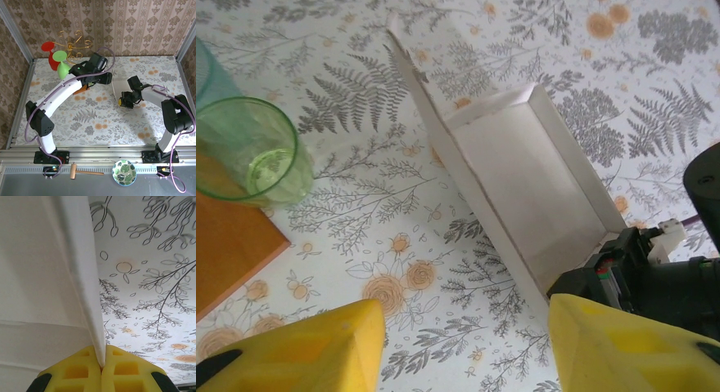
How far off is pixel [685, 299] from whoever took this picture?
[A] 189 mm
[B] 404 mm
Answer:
A
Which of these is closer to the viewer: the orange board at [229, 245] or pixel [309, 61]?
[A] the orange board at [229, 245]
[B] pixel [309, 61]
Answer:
A
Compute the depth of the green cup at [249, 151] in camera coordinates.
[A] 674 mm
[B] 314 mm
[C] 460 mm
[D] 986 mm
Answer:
B
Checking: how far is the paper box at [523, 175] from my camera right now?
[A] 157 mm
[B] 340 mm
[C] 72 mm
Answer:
B
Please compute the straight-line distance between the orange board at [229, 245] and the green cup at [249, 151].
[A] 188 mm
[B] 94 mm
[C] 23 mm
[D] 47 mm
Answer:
B
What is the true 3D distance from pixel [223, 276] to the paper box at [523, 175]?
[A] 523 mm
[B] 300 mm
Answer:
B
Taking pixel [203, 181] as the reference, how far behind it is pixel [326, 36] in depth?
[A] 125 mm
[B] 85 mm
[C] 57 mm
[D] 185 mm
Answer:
A
